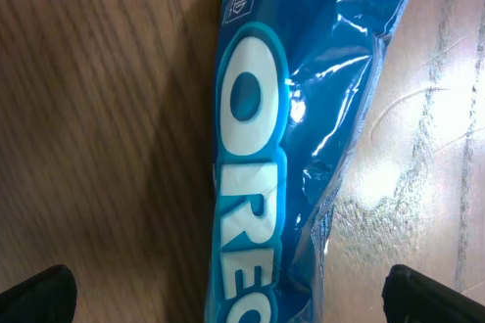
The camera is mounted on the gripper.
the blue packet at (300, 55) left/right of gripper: right
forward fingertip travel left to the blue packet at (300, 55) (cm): 0.5
